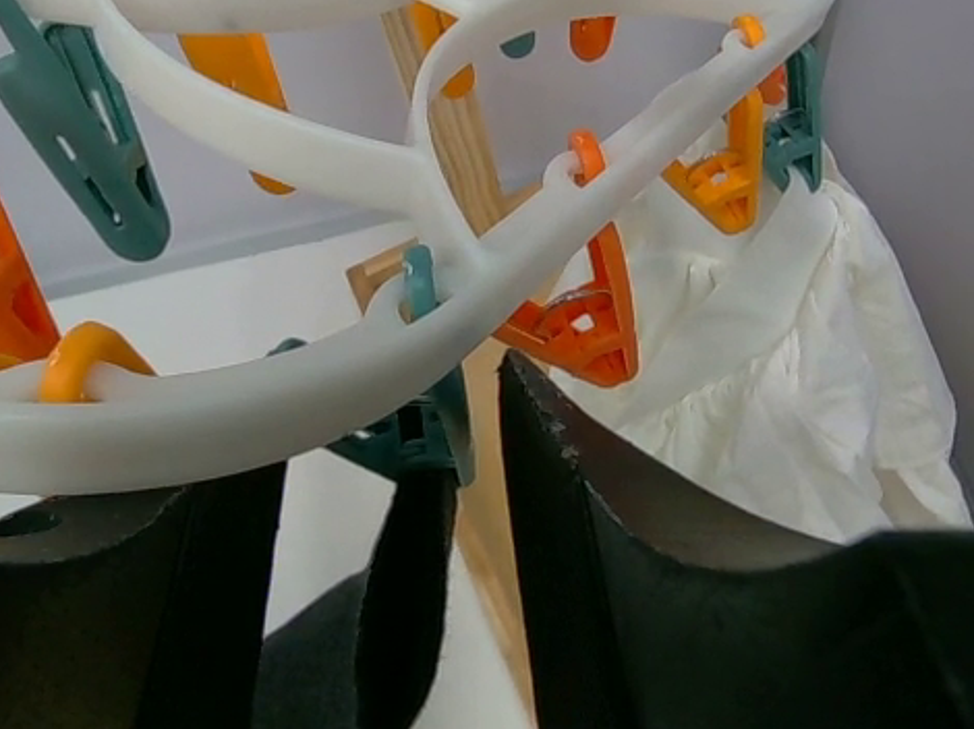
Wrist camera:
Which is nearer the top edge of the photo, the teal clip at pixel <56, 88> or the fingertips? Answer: the teal clip at pixel <56, 88>
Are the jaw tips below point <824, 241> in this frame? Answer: yes
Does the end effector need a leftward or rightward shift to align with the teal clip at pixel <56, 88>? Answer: left
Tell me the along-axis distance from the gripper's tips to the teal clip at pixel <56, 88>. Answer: about 0.037 m
